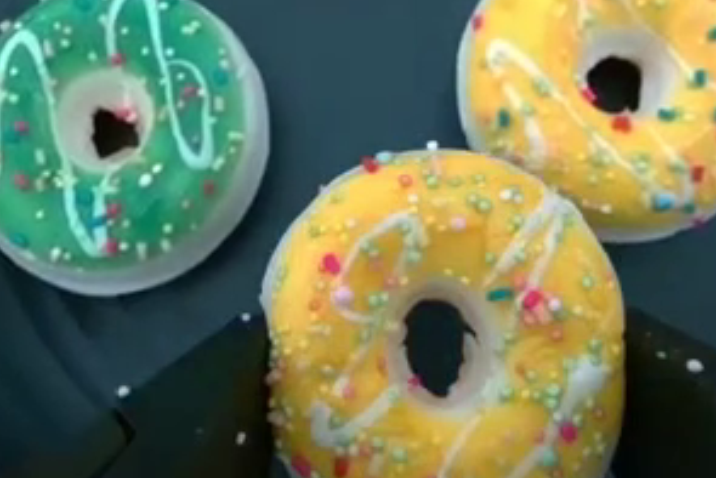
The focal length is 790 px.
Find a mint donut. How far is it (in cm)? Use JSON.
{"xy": [115, 107], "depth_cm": 12.6}
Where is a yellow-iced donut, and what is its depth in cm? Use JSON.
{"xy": [455, 474], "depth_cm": 9.2}
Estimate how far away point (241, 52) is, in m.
0.128
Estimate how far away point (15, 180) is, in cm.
11.8
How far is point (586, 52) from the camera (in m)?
0.122
